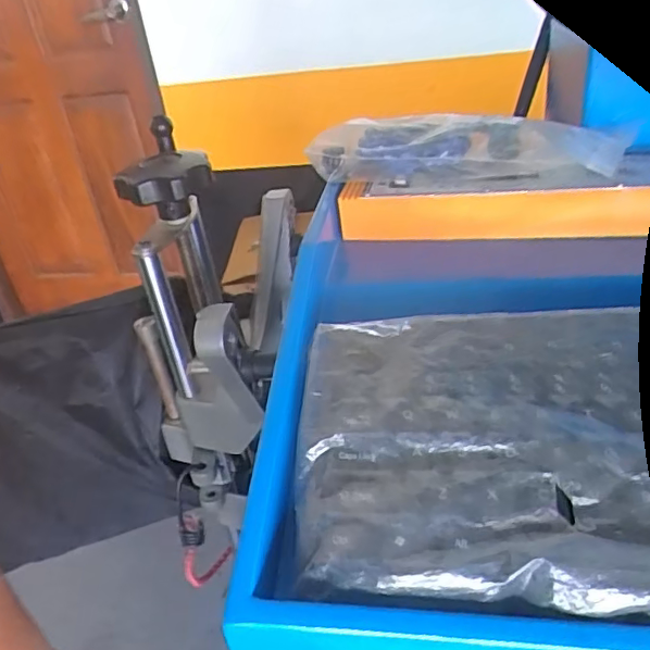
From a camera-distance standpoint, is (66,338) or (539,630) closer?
(539,630)

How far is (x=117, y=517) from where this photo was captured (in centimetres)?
64.6

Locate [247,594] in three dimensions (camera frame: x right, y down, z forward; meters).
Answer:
(-0.029, 0.100, 0.225)

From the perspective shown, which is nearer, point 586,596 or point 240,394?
point 586,596

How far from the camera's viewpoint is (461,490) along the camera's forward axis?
0.243 meters

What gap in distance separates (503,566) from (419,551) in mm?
30

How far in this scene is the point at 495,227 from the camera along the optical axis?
378mm

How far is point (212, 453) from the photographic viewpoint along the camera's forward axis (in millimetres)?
516

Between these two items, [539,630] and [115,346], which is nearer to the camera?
[539,630]

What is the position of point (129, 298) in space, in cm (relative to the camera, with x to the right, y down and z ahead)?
(-17.3, -2.4, 54.1)

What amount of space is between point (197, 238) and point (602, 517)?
0.372 metres

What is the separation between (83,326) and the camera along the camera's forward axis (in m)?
0.532

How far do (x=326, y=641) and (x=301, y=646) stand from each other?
1.0 centimetres

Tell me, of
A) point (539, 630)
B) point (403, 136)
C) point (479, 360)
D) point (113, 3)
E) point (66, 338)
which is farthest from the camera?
point (113, 3)

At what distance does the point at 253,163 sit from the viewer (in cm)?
165.2

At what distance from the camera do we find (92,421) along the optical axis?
0.575 m

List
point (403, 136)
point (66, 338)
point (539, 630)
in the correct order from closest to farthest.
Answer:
1. point (539, 630)
2. point (403, 136)
3. point (66, 338)

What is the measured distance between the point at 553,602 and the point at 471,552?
0.102 ft

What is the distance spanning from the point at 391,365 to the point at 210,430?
10.12 inches

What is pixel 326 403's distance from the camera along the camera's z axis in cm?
28.2

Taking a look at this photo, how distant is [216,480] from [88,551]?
3.082 feet

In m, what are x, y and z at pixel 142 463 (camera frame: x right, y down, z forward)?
(-0.184, 0.140, 0.615)

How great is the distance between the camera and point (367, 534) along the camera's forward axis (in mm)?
238
